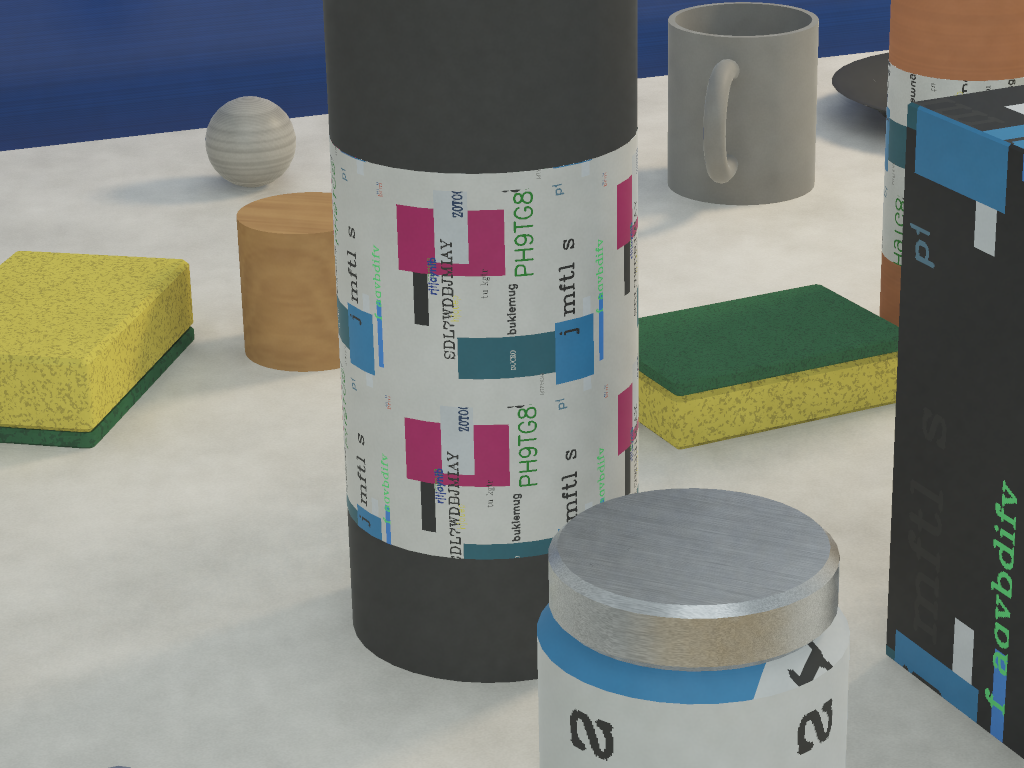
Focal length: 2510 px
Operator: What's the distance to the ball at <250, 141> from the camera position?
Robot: roughly 116.7 centimetres
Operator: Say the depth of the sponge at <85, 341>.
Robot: roughly 90.7 centimetres
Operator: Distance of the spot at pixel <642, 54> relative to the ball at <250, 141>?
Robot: roughly 34.3 centimetres
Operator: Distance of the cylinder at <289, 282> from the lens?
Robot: roughly 95.6 centimetres
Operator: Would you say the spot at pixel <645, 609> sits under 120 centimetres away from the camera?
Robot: yes
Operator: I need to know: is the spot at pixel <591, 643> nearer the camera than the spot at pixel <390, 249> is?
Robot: yes
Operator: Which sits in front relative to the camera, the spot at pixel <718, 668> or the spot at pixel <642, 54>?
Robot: the spot at pixel <718, 668>
